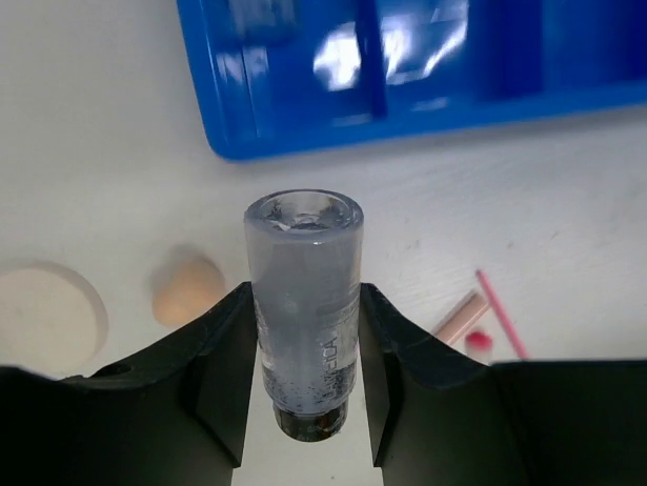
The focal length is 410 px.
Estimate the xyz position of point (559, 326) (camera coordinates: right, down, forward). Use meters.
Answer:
(0.182, 0.065, 0.316)

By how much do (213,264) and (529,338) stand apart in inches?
9.80

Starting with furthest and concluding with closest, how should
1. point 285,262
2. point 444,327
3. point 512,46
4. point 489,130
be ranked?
1. point 444,327
2. point 489,130
3. point 512,46
4. point 285,262

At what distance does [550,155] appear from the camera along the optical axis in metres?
0.279

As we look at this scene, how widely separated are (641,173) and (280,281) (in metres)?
0.292

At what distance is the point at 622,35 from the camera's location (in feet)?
0.834

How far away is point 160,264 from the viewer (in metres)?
0.301

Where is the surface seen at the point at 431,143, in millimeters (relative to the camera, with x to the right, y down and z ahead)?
(73, -67, 276)

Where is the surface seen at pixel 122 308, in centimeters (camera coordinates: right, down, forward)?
(-15.3, 5.0, 31.1)

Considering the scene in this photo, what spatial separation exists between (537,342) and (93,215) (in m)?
0.346

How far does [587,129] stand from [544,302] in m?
0.126

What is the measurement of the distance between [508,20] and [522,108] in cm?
9.2

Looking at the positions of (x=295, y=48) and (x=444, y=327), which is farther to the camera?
(x=444, y=327)

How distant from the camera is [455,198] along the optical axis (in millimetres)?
287

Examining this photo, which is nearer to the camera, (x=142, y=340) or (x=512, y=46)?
(x=512, y=46)

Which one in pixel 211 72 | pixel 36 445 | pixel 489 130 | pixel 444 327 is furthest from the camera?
pixel 444 327

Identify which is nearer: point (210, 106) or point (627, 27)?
point (210, 106)

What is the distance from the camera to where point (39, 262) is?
0.299 metres

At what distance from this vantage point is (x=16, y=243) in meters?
0.296

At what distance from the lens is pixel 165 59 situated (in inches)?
10.29

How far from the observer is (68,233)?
29.4 centimetres

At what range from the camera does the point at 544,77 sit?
0.226m

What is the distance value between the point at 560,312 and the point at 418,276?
115mm
